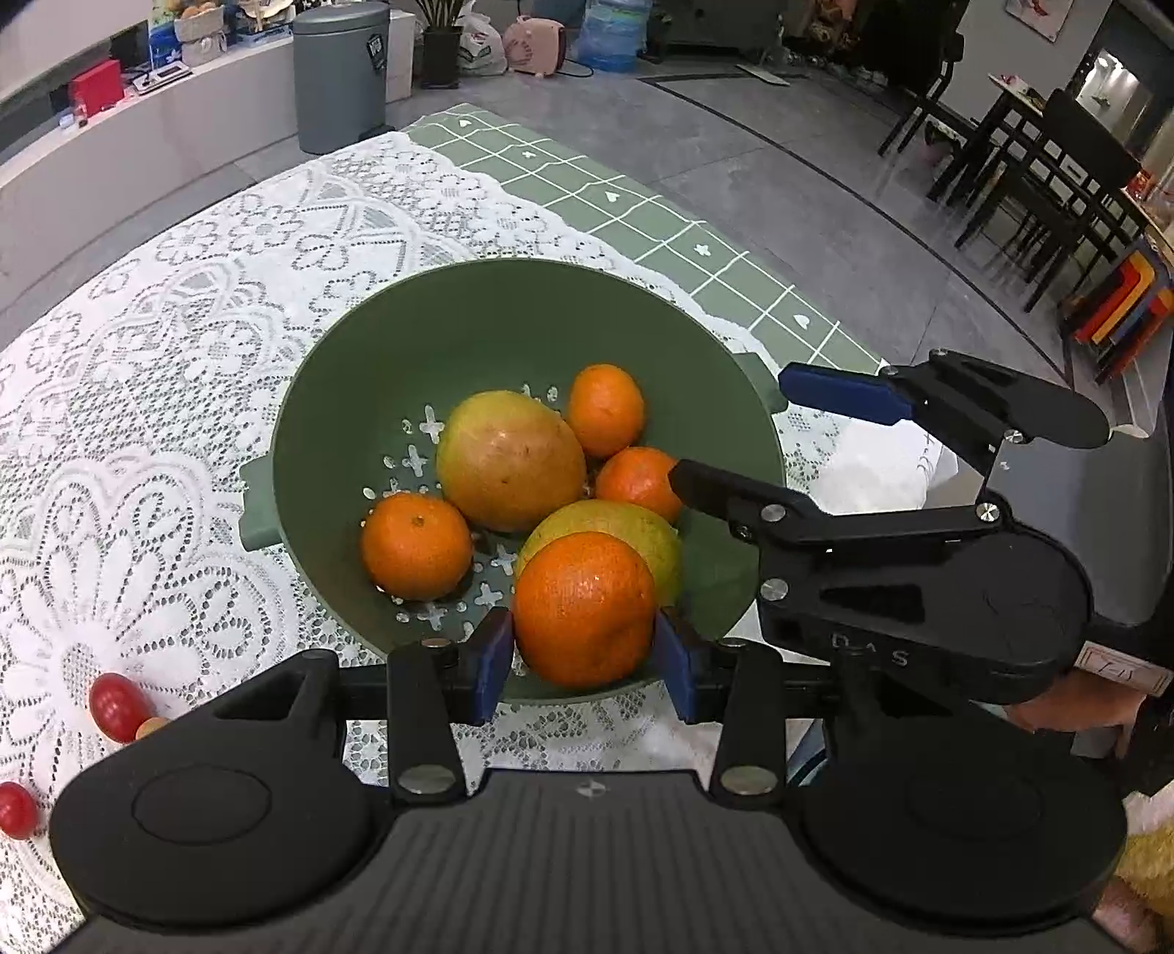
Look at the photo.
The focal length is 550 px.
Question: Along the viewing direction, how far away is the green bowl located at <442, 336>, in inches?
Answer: About 9.7 in from the camera.

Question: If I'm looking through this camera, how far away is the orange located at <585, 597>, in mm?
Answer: It's about 139 mm away.

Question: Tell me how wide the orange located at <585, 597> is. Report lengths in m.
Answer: About 0.038 m.

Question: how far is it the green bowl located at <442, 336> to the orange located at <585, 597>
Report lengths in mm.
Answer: 163 mm or so.

